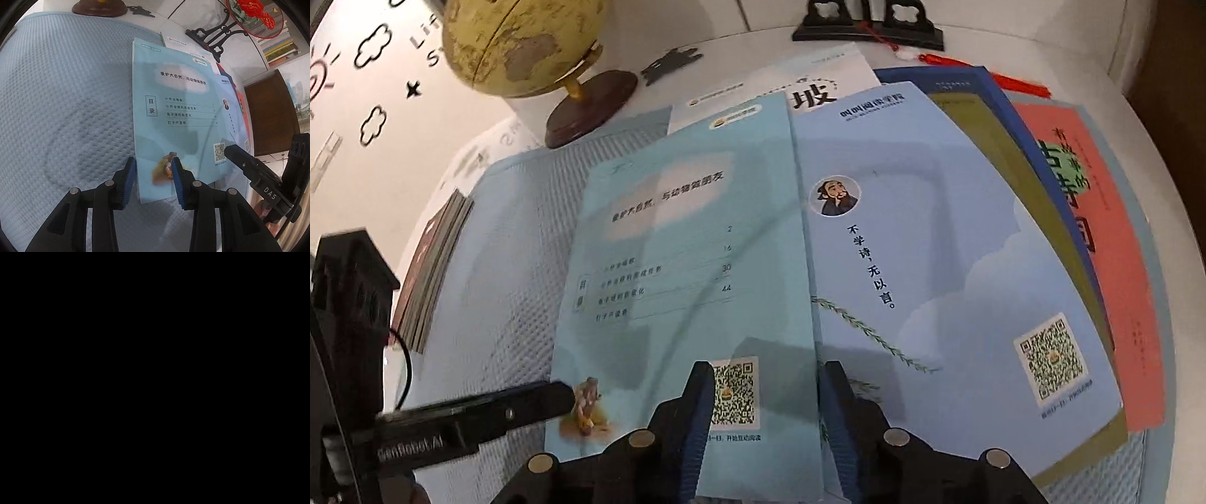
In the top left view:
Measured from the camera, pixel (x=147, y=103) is 14.0 cm away.
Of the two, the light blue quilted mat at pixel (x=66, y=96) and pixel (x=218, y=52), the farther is pixel (x=218, y=52).
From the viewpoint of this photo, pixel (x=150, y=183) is 12.1 cm away.
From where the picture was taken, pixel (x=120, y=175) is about 8.7 cm away.
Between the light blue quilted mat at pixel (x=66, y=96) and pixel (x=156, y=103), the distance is 10.5 cm.
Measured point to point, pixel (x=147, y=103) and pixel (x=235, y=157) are 14.0 cm apart.
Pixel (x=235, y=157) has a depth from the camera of 14.0 cm.
